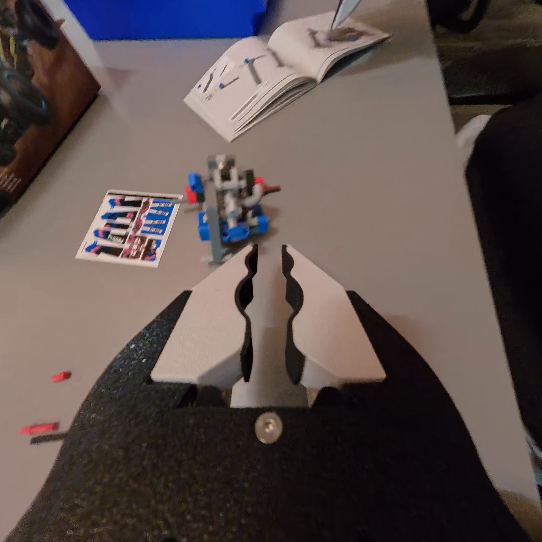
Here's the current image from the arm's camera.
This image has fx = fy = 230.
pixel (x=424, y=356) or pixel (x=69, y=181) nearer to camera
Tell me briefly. Pixel (x=424, y=356) is nearer.
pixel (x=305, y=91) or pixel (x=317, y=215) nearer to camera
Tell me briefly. Pixel (x=317, y=215) is nearer.
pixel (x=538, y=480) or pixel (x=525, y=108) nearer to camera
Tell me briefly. Pixel (x=538, y=480) is nearer.
